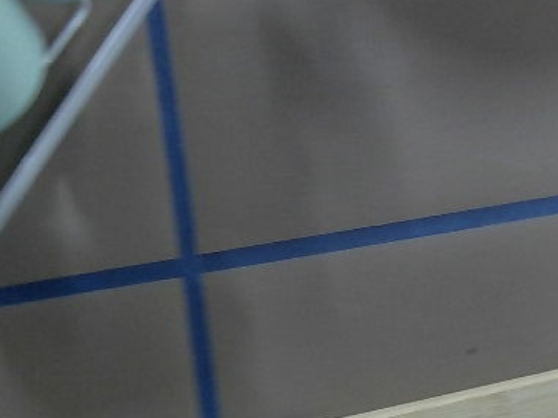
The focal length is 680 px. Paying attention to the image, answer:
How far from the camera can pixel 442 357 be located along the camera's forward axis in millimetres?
335

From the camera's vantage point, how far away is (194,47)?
0.367m

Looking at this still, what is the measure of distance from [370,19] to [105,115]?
0.484 ft

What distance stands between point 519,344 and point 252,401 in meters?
0.139

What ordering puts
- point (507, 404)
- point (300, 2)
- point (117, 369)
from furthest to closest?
1. point (300, 2)
2. point (117, 369)
3. point (507, 404)

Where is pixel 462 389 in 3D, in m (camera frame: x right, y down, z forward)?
(0.093, 0.091, 0.332)

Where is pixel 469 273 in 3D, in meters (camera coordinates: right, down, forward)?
(0.098, 0.033, 0.341)

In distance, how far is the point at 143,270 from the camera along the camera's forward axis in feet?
1.148

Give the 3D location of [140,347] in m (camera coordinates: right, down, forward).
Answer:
(-0.070, 0.070, 0.344)

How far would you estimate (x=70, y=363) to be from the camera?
344 millimetres

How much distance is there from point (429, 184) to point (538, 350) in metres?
0.102

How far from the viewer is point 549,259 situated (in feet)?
1.115

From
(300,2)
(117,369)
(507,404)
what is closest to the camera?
(507,404)

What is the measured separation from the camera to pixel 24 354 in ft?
1.135

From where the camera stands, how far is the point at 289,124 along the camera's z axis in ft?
1.175

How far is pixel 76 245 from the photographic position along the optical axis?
354 mm

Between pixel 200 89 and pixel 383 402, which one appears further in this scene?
pixel 200 89

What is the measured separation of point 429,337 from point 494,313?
0.118 ft

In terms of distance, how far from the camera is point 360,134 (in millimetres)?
355

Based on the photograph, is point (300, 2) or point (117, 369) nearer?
point (117, 369)

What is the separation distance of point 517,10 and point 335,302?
18.2 cm
